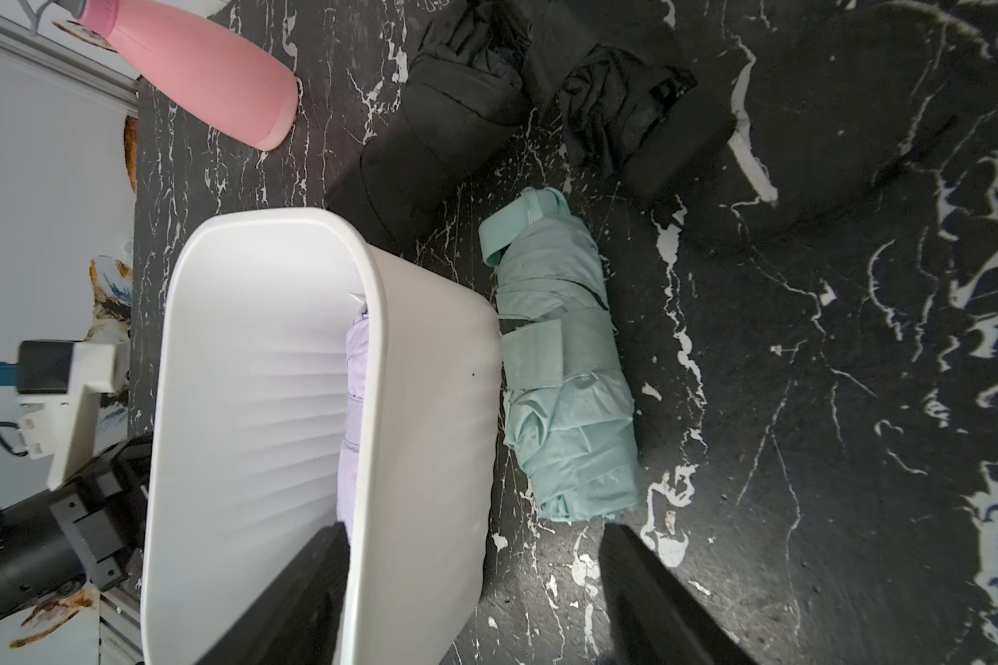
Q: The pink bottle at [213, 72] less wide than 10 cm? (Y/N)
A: Y
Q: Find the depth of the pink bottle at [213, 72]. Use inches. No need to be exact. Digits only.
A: 13
